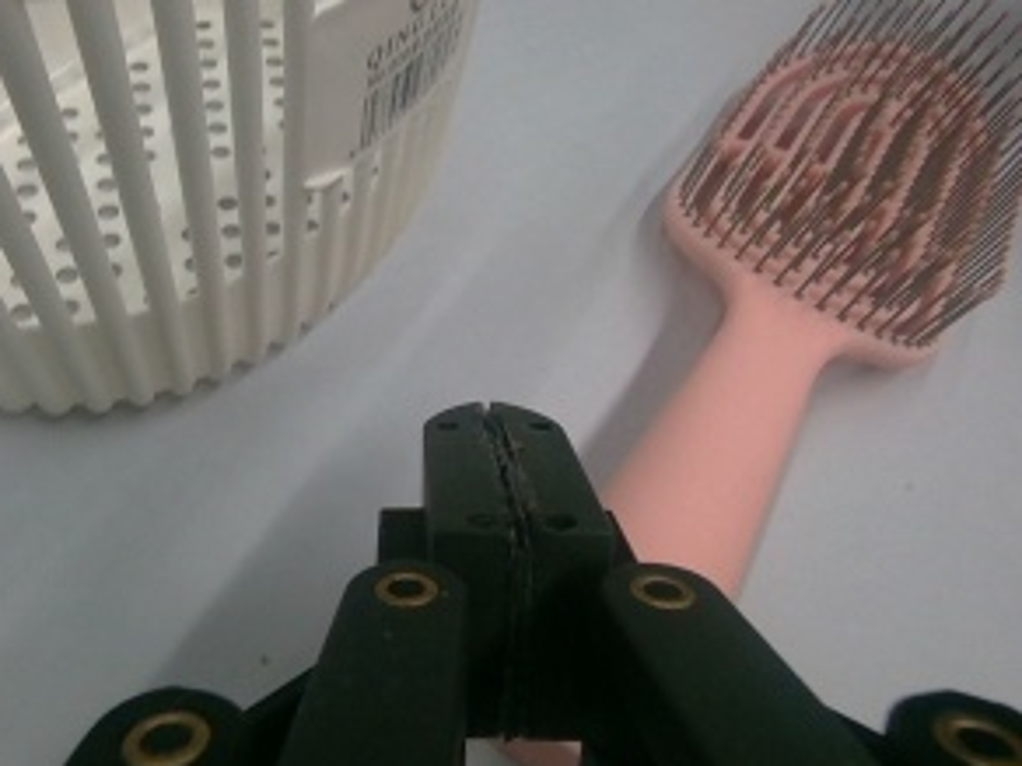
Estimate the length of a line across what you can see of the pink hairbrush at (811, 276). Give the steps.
Real size ≈ 7.0 cm
Edges: (687, 169), (912, 363)
Size in the image = √((912 − 687)² + (363 − 169)²) = 297 px
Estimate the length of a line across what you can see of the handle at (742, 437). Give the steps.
Real size ≈ 2.3 cm
Edges: (666, 405), (785, 456)
Size in the image = √((785 − 666)² + (456 − 405)²) = 129 px
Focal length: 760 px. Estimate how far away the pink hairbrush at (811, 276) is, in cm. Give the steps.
Depth = focal length × real size ÷ size in the image = 760 × 7.0 ÷ 297 = 17.9 cm
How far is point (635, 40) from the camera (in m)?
0.23
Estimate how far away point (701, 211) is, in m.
0.18
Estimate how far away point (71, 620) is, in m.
0.12
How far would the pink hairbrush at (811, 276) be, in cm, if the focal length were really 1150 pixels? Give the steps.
Depth = focal length × real size ÷ size in the image = 1150 × 7.0 ÷ 297 = 27.1 cm
